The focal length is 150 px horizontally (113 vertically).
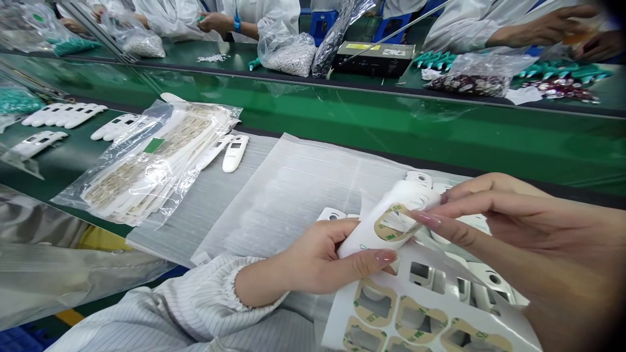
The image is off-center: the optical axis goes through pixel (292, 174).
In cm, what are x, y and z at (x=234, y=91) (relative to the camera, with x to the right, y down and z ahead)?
(-44.0, -83.9, 116.3)

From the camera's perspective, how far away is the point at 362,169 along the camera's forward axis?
1.027 feet

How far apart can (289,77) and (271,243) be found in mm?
667

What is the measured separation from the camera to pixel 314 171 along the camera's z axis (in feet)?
1.038

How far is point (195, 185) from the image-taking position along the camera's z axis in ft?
1.066

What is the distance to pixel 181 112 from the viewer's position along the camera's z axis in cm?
41.2

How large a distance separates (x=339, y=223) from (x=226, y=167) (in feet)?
0.931

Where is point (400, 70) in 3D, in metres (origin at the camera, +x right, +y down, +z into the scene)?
(0.342, -0.434, 0.479)

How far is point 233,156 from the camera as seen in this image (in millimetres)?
345

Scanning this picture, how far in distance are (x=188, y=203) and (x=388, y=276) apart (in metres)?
0.341

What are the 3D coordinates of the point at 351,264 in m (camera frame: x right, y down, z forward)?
(0.047, 0.095, 0.120)

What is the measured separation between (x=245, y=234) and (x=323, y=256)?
0.563 ft

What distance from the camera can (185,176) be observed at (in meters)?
0.324

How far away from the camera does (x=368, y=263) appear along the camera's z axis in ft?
0.392

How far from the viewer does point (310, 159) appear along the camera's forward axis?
0.328m

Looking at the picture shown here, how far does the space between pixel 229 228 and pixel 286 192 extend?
13.0 centimetres

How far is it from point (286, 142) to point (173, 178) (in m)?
0.267

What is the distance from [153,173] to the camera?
32.7 centimetres

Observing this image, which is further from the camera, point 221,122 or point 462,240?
point 221,122
